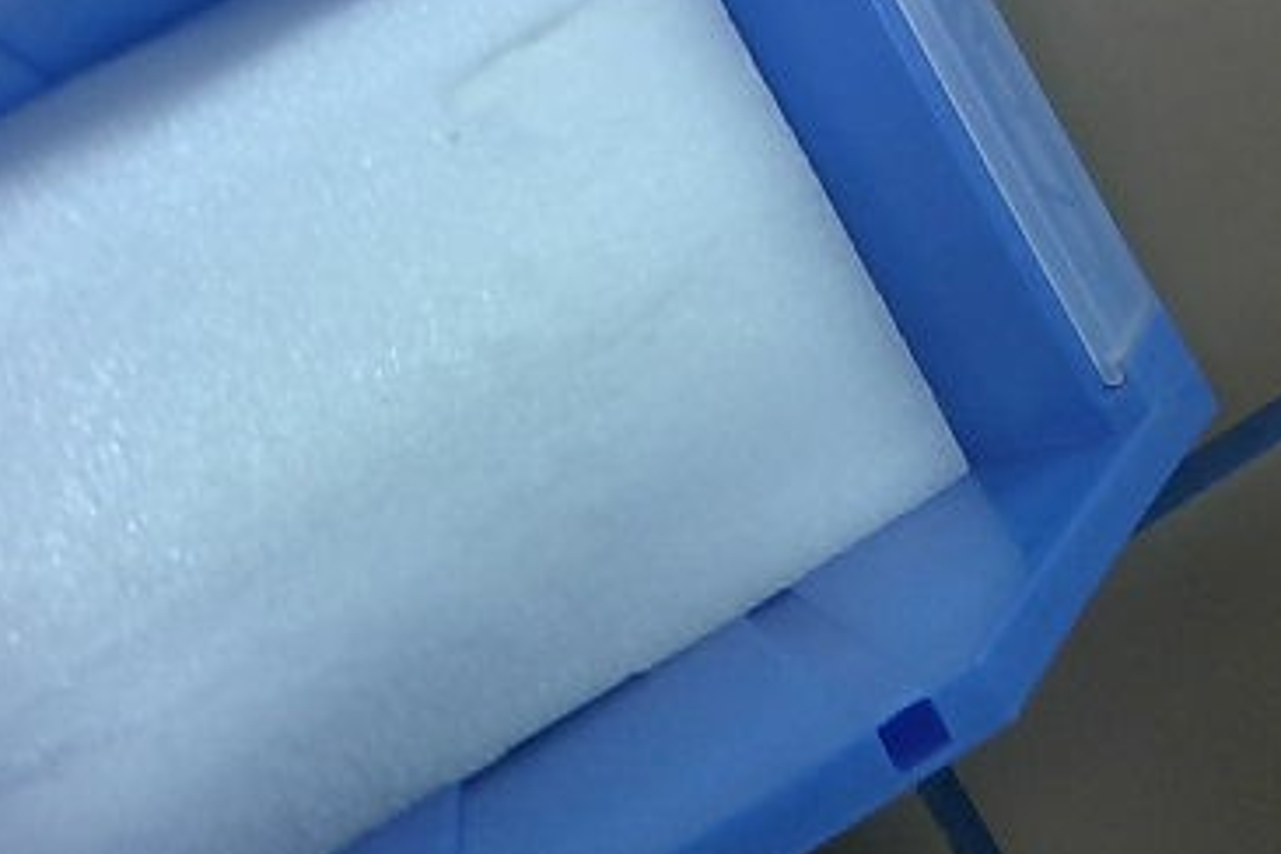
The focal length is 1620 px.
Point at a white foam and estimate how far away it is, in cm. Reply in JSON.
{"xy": [400, 351], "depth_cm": 35.3}
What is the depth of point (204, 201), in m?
0.35
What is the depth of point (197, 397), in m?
0.34
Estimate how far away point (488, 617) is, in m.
0.35
